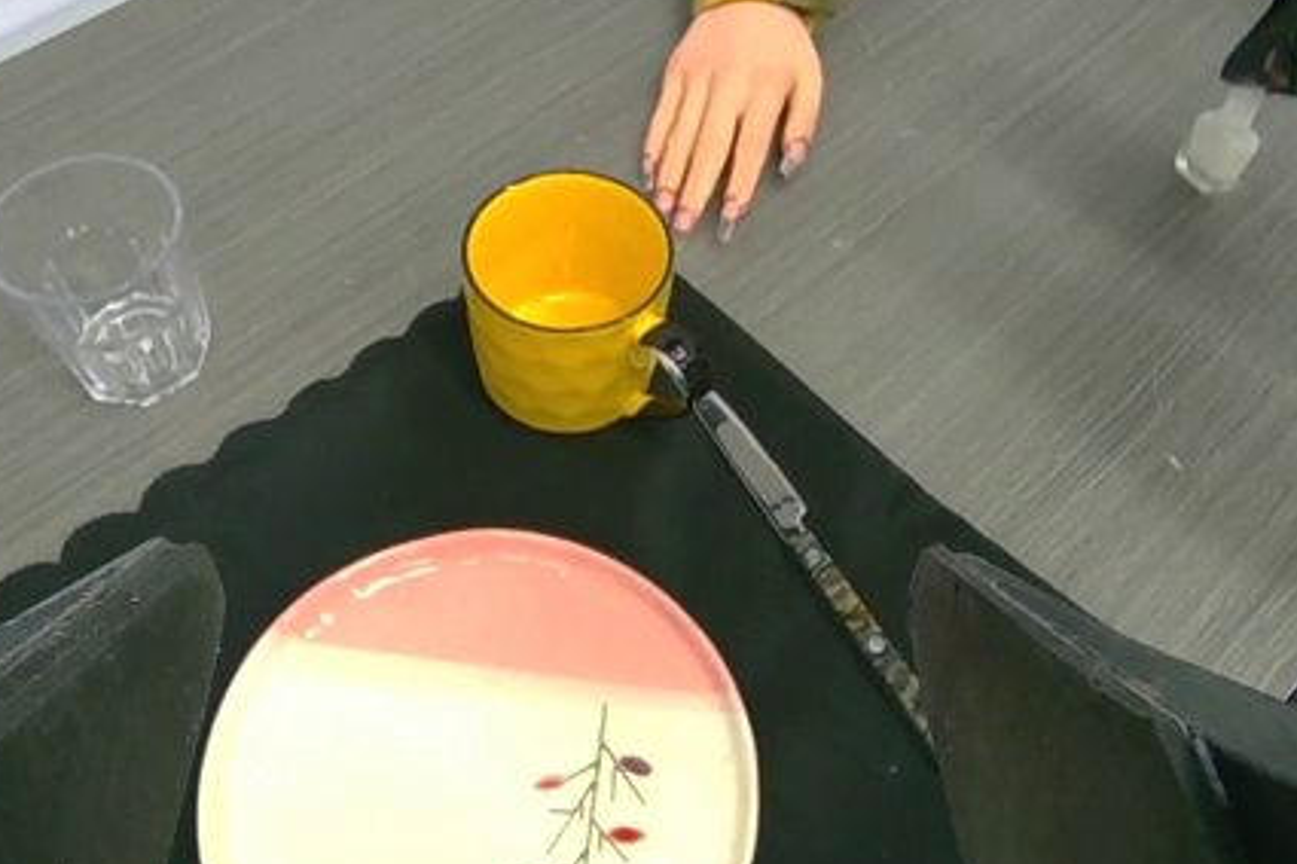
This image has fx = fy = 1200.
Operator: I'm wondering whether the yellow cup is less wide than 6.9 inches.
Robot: Yes
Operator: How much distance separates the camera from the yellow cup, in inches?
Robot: 21.7
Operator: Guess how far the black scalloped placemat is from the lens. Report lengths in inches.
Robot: 21.1
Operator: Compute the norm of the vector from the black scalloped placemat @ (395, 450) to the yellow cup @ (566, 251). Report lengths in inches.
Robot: 4.7
